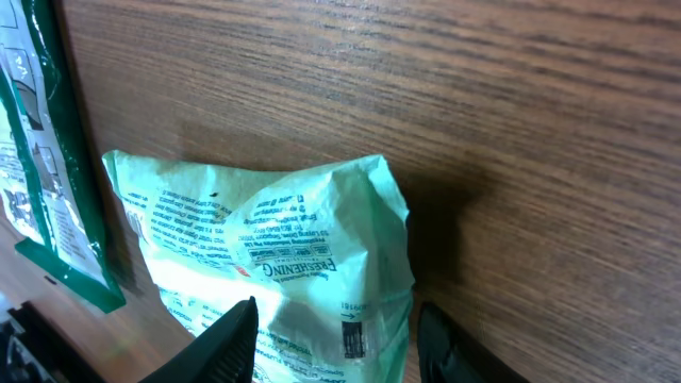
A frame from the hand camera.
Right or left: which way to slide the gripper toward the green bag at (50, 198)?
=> Left.
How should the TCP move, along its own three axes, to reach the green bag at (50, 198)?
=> 18.1cm left, then 2.2cm down, then 12.0cm forward.
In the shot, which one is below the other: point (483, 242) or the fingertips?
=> The fingertips.
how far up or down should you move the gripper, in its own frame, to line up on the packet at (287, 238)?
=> 2.6cm up.
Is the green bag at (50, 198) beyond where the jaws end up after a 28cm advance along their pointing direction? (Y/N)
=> N.
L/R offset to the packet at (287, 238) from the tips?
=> 1.2cm left.
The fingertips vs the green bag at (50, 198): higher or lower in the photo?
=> Lower.
